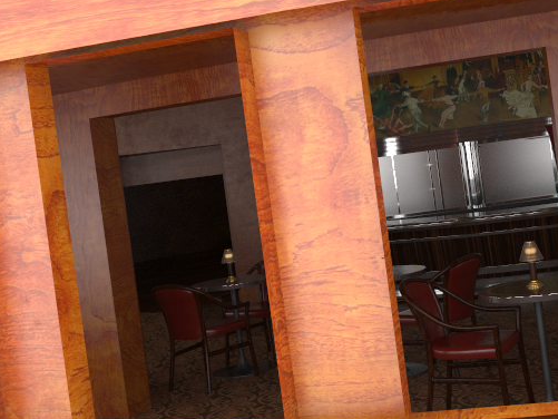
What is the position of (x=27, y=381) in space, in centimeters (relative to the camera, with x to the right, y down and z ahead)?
(-100, 68, 401)

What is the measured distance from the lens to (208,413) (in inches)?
260

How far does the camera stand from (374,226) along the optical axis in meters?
3.52

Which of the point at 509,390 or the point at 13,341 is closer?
the point at 13,341

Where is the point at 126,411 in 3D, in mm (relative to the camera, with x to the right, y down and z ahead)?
(-1033, 1370, 6807)

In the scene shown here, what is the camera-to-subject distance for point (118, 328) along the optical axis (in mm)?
6793

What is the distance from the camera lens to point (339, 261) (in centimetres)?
356

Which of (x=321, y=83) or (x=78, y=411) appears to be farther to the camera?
(x=78, y=411)

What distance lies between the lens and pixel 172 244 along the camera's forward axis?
27932 mm

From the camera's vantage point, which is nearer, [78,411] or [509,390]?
[78,411]

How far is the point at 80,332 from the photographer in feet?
12.7

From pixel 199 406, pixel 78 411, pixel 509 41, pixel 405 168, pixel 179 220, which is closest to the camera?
pixel 78 411

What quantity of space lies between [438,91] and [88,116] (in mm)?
9251

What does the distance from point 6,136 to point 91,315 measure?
310 cm

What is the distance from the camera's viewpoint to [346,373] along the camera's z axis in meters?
3.59

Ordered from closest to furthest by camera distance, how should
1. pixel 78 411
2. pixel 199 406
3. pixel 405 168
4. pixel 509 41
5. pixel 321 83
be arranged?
pixel 321 83 < pixel 78 411 < pixel 509 41 < pixel 199 406 < pixel 405 168

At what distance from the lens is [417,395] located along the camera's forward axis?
6318 millimetres

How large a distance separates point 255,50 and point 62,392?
155 cm

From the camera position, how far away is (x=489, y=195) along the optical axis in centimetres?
1535

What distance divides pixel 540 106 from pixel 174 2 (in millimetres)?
12453

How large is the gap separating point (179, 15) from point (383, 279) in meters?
1.18

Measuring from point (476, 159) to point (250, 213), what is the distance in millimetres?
3583

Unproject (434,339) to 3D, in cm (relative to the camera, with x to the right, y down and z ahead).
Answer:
(90, 75, 571)
